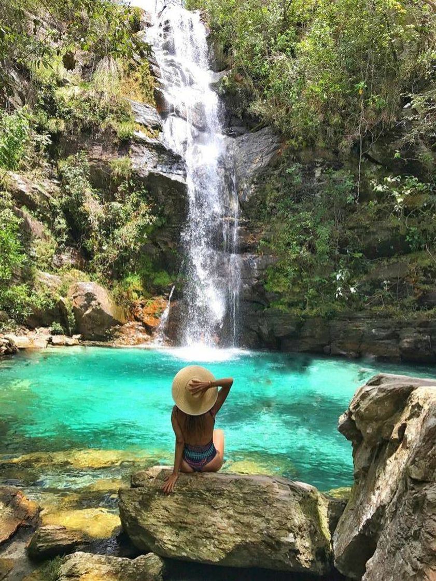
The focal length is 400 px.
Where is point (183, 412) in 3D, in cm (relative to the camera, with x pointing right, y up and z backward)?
(-28, -99, -324)

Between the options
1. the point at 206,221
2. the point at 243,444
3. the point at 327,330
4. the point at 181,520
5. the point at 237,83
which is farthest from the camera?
the point at 237,83

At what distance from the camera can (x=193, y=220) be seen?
16406mm

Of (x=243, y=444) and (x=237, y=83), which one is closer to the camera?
(x=243, y=444)

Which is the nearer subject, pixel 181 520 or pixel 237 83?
pixel 181 520

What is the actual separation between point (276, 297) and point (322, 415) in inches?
296

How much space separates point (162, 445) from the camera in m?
5.58

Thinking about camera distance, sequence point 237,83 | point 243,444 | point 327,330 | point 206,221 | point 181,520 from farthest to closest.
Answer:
point 237,83
point 206,221
point 327,330
point 243,444
point 181,520

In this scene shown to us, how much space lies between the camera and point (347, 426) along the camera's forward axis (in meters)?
3.09

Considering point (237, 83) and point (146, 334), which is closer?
point (146, 334)

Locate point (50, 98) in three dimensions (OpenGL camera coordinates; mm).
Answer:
(-6867, 7856, -16359)

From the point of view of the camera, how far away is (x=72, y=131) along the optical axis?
16.6 meters

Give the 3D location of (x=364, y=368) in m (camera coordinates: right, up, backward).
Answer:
(4.08, -2.16, -11.14)

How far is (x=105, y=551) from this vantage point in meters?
3.11

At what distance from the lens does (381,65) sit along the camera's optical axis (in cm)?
1427

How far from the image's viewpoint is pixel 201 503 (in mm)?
2994

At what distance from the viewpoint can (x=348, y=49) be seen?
46.9ft

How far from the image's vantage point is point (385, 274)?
1352 cm

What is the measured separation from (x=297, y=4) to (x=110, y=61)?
8.79m

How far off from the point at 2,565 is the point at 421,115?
14738mm

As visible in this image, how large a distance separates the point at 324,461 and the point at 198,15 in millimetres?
25205

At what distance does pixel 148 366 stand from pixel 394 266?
8817mm

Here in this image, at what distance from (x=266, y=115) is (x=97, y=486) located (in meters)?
17.0
